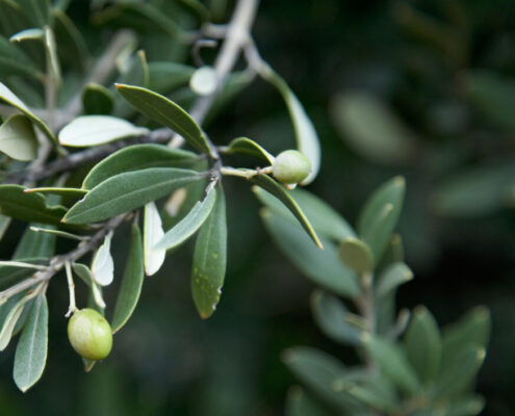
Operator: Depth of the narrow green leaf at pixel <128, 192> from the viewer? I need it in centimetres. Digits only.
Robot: 29.2
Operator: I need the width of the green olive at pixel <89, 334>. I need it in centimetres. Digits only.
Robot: 1.4
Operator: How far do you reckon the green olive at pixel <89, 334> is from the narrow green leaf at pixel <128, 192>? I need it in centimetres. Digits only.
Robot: 5.0
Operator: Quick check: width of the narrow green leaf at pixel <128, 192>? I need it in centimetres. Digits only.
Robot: 1.3
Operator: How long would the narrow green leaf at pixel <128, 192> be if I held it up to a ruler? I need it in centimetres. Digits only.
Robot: 4.9
